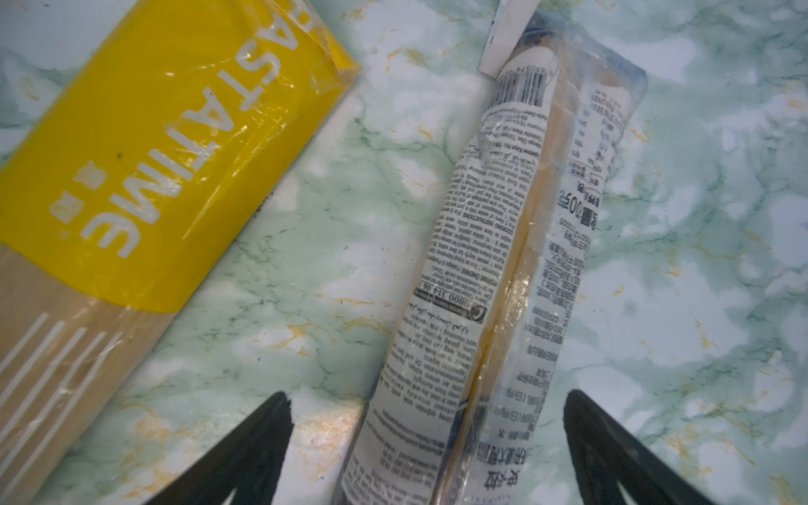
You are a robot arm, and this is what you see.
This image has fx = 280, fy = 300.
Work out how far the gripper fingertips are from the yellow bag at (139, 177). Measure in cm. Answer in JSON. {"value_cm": 13.2}
